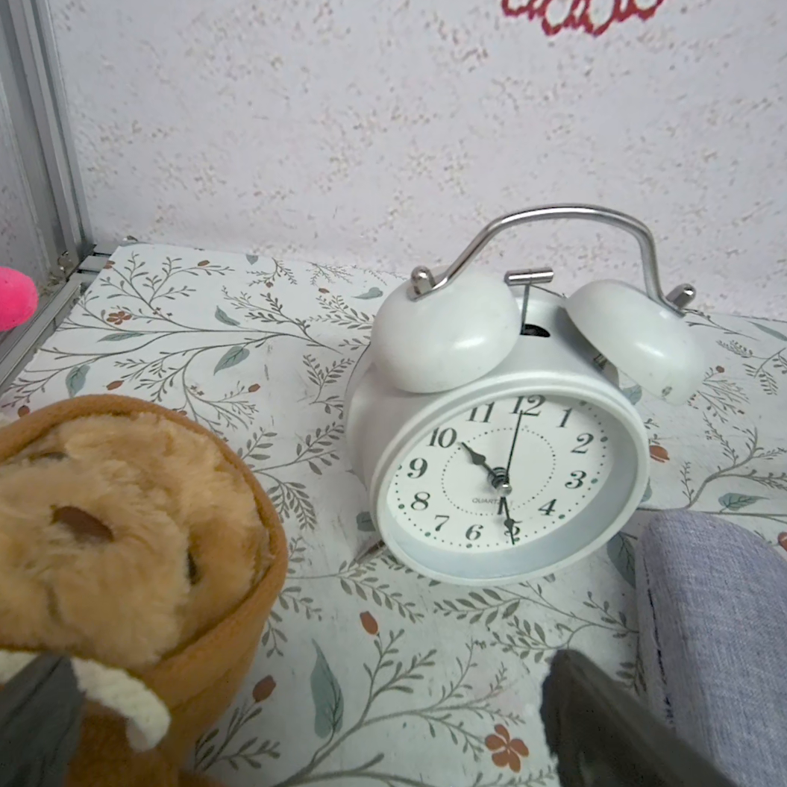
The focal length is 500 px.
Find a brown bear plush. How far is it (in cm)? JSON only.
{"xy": [80, 534], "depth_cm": 12.9}
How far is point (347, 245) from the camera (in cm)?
43.7
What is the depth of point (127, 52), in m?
0.366
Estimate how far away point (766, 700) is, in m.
0.166
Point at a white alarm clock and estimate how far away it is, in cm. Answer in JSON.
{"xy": [498, 444], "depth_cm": 18.1}
